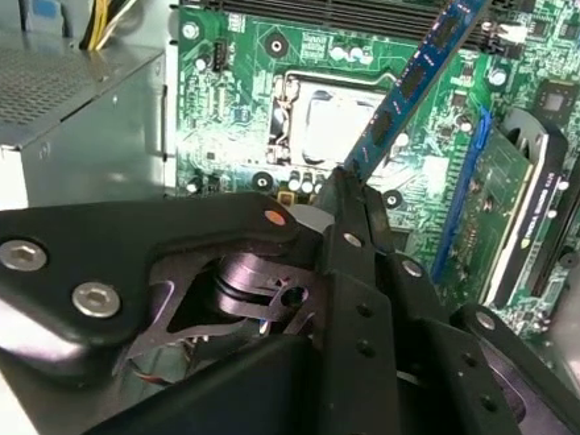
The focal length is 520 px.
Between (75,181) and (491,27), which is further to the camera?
(491,27)

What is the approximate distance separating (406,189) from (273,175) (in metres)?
0.076

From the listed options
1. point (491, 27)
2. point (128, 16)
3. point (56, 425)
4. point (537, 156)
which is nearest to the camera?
point (56, 425)

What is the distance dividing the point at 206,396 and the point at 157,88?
0.760 ft

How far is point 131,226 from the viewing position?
0.296 ft

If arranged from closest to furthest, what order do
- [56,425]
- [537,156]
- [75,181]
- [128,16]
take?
1. [56,425]
2. [75,181]
3. [537,156]
4. [128,16]

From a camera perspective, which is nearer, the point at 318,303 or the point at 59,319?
the point at 59,319

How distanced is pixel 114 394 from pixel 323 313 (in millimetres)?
36

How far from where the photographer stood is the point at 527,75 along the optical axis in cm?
26.3

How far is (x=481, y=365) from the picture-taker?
0.092 metres

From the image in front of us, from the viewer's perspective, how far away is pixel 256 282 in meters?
0.112

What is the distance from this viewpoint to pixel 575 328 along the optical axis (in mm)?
306

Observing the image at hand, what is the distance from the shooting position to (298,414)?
7.3 centimetres

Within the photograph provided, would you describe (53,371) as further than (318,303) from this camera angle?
No

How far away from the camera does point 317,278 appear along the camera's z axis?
0.359 ft

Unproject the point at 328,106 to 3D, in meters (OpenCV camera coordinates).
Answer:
(0.020, -0.057, 0.272)

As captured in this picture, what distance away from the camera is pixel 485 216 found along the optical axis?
0.817ft

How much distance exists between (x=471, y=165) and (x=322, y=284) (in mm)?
199

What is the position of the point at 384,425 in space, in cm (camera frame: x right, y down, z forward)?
(1.3, 2.8, 6.8)

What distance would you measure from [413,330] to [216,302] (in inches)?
1.61

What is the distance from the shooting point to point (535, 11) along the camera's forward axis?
0.818ft

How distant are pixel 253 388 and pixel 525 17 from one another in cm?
23.1

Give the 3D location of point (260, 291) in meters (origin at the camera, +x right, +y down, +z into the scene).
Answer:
(-0.006, 0.016, 0.113)
